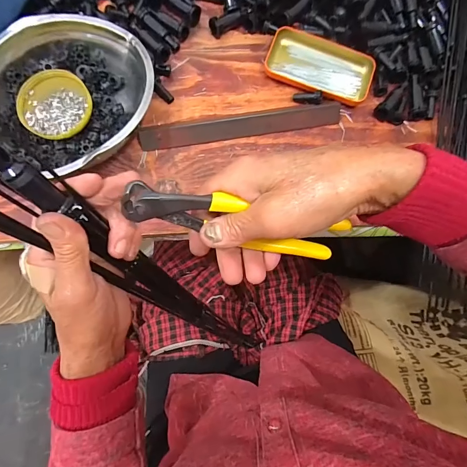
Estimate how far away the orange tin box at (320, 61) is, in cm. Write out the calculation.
Edge pixels: (269, 47), (371, 83)
Real size: about 15.0 cm
Size in the image = sqrt((371 - 269)^2 + (83 - 47)^2) = 108 px
Focal length: about 330 px
Depth = focal length * real size / size in the image = 330 * 15.0 / 108 = 45.8 cm
